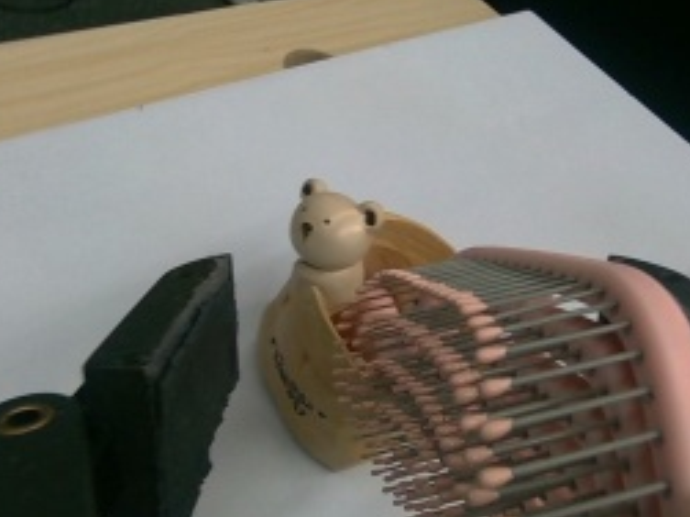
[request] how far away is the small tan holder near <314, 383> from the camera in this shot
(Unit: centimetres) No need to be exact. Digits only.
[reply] 21
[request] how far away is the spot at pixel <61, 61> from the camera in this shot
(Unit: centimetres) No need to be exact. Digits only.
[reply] 37
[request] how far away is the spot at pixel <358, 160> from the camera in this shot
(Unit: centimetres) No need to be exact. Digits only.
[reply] 36
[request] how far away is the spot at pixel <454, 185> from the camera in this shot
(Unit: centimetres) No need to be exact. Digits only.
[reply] 38
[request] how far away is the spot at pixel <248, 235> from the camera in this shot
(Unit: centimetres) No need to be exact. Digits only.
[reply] 31
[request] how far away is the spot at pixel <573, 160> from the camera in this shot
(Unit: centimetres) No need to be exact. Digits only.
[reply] 43
